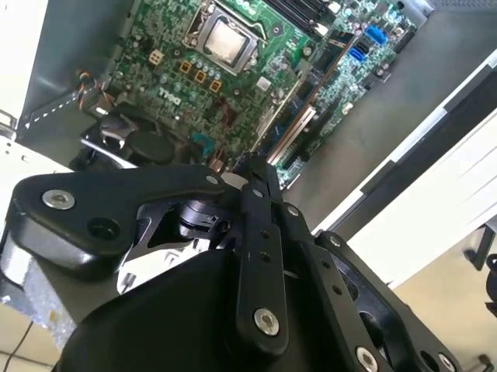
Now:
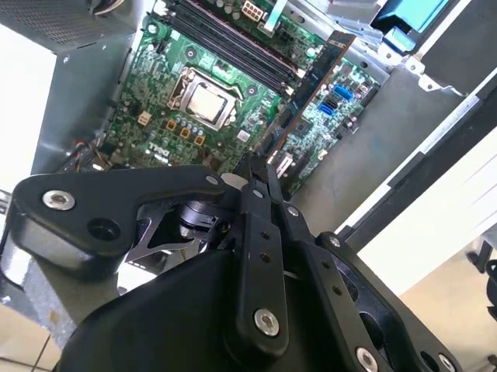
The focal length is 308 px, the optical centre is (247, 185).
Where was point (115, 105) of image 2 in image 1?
[123, 43]
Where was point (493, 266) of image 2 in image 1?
[494, 260]
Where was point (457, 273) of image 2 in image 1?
[455, 269]
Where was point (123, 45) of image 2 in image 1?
out of view
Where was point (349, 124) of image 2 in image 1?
[379, 72]
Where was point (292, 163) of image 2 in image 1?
[315, 115]
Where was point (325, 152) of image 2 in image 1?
[351, 105]
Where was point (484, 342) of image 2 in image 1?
[477, 340]
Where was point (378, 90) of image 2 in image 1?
[414, 34]
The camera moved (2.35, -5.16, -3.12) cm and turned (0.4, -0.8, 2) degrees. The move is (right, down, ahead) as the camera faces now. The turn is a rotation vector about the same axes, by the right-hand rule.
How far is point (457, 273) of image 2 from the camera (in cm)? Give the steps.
In image 1: (455, 269)
Lens distortion: small
With the camera's turn undone = (455, 269) rotated by (-0.4, 0.8, -2) degrees = (465, 265)
Parallax in x = 465 − 457 = 8 px, too small to triangulate
Estimated depth ≈ 173.5 cm
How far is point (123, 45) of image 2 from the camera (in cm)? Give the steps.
In image 1: out of view, so can't triangulate
Estimated depth ≈ 30.3 cm
